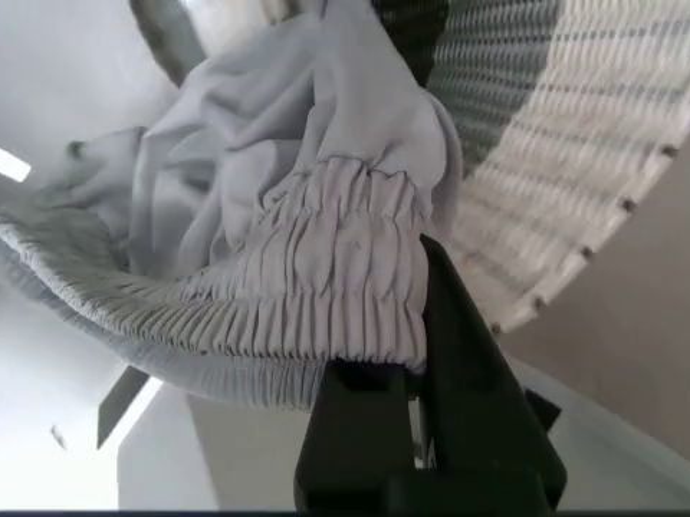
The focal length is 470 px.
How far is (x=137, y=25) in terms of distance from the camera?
0.526 metres

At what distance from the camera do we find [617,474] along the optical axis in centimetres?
75.0

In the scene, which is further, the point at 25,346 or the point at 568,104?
the point at 25,346

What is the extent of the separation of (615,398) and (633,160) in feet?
1.871

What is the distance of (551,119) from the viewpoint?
35.9cm

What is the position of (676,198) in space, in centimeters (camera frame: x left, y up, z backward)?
(-57.0, 10.2, -77.6)

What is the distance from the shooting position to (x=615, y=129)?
312 mm

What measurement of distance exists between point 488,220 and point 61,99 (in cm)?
47.5

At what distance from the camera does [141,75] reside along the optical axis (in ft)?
1.780

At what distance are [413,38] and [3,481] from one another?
75.8cm

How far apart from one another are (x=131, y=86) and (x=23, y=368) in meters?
0.371

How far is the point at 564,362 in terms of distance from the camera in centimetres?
79.8

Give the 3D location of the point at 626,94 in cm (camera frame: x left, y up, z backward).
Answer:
(-19.4, 11.4, -31.3)

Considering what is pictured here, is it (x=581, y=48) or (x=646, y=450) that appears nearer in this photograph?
(x=581, y=48)

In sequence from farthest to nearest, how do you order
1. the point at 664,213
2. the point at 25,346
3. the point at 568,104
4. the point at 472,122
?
the point at 664,213 → the point at 25,346 → the point at 472,122 → the point at 568,104

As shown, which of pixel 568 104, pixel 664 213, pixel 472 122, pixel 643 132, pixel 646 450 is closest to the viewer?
pixel 643 132

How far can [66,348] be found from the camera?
0.597 m

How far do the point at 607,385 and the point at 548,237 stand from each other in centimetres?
55.9

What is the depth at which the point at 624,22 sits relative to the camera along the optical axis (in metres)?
0.322

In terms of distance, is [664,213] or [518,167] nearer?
[518,167]

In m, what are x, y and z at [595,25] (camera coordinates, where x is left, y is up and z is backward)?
(-0.189, 0.176, -0.343)

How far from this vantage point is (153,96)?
1.815 ft

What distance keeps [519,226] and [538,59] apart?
0.522 ft
